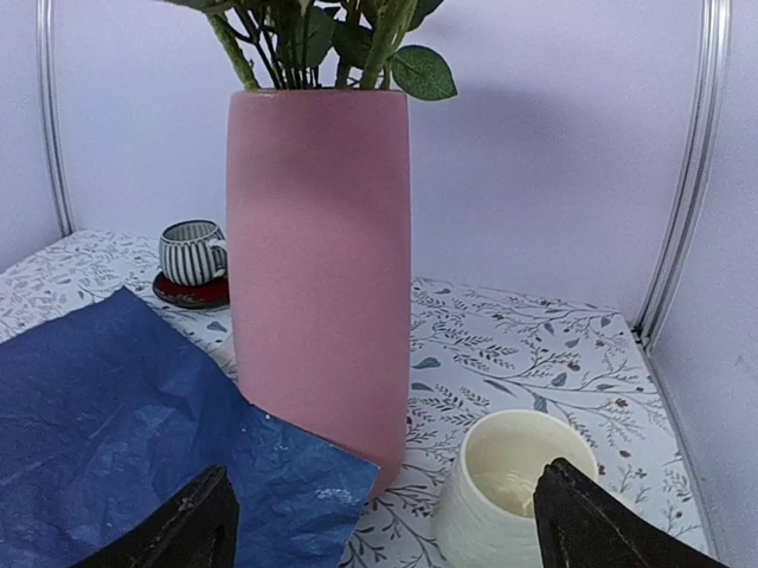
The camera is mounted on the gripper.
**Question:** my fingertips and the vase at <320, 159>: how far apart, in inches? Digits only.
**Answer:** 4.9

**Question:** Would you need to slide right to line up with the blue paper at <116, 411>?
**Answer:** No.

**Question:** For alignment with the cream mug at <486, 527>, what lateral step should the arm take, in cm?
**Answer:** right: 5.8

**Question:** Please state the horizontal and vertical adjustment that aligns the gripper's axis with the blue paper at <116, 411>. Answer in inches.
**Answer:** left: 9.8; down: 6.2

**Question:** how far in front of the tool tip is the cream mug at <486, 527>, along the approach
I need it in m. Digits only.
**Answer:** 0.053

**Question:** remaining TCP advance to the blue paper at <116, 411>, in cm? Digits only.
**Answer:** 16.9

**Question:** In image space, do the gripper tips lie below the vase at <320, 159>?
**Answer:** Yes.

